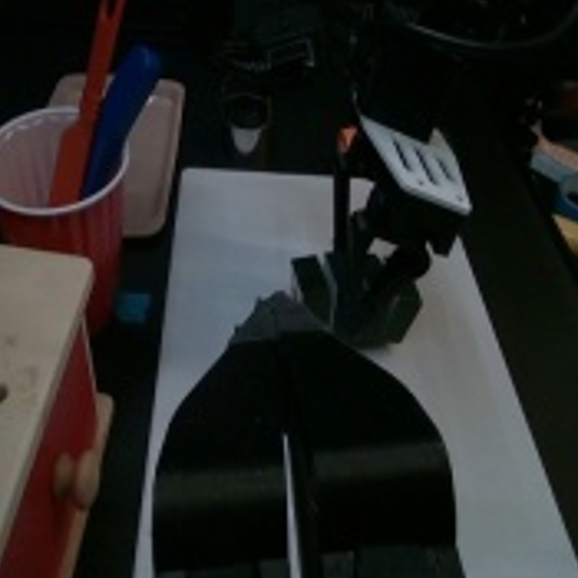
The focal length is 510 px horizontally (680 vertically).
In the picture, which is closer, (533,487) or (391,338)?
(533,487)

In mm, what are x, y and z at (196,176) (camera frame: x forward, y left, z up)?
(520, 96, 87)

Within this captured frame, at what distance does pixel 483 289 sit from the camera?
18.64 inches

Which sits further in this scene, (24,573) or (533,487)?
(533,487)

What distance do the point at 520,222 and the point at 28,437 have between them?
480mm

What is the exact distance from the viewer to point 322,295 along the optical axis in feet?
1.252

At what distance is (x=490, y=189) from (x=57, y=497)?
0.479m

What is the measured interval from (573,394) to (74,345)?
372mm

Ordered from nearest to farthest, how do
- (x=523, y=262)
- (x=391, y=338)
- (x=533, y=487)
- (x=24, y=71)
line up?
(x=533, y=487), (x=391, y=338), (x=523, y=262), (x=24, y=71)

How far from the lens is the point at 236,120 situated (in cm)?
56.1

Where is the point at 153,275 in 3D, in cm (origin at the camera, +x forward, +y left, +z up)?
(44.0, 11.8, 0.9)

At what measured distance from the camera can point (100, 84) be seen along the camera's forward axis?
35.9 cm

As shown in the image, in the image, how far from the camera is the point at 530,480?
36.8 centimetres

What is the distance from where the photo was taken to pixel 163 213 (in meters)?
0.474

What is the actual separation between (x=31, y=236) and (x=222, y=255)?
0.576 ft

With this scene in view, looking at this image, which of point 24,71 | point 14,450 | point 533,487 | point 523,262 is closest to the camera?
point 14,450

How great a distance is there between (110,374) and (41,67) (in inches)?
15.71

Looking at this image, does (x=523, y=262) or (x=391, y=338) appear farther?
(x=523, y=262)

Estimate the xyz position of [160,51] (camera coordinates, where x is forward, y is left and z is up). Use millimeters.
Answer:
(664, 174, 240)

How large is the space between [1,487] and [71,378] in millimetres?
72

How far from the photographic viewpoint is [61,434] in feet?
0.885

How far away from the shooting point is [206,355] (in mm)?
398

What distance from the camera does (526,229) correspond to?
52.8 cm
